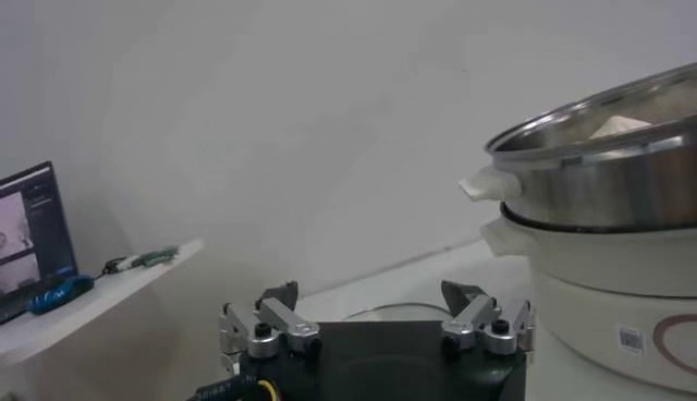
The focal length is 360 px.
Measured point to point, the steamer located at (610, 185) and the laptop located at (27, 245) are 93 centimetres apart.
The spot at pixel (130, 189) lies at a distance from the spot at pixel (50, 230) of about 16 centimetres.
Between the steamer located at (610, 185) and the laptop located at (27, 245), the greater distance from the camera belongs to the laptop.
